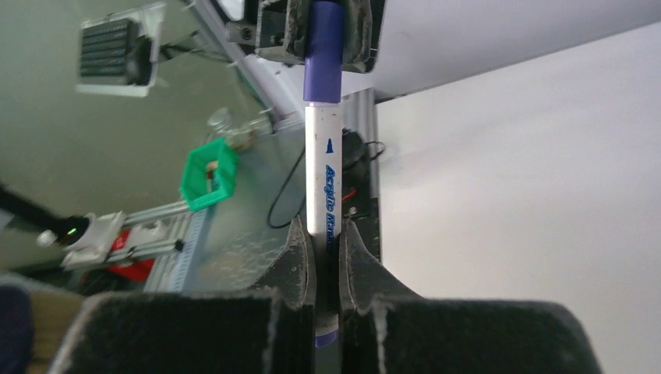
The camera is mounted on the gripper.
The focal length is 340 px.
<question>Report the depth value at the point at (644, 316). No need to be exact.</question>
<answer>about 42 centimetres</answer>
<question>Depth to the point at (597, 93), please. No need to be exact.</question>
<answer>about 63 centimetres</answer>
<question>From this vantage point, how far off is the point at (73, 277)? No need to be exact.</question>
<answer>about 200 centimetres</answer>
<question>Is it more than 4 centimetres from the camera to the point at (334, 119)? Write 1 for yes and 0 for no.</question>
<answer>1</answer>
